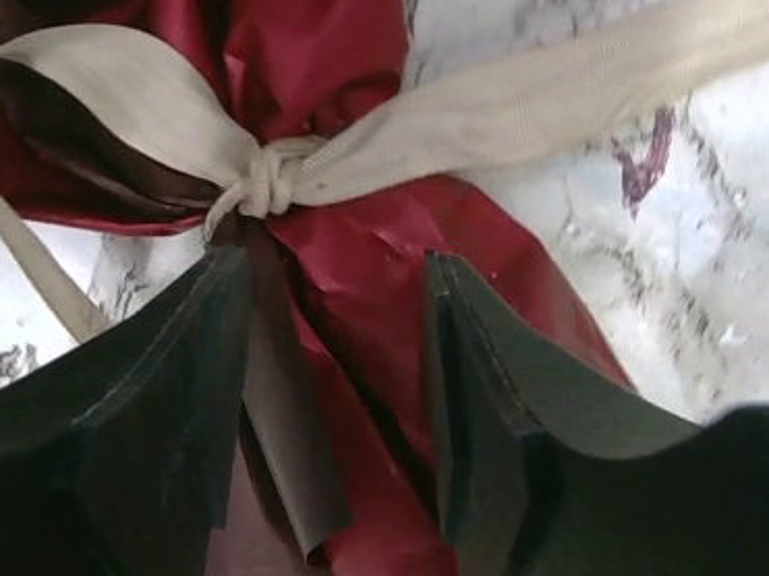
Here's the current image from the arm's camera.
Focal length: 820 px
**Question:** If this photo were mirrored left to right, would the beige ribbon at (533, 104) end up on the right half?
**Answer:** No.

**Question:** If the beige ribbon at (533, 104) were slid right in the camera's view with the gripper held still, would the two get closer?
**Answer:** No.

